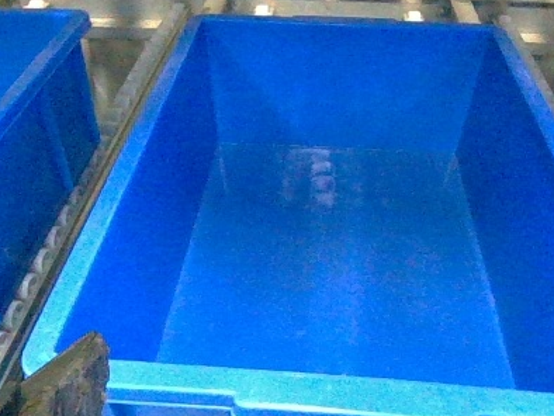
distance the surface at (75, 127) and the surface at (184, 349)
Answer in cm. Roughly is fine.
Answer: 28 centimetres
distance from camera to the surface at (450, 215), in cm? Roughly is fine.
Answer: 65 centimetres
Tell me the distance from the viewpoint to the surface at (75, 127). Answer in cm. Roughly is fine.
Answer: 62 centimetres
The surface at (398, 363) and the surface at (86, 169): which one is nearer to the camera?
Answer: The surface at (398, 363)
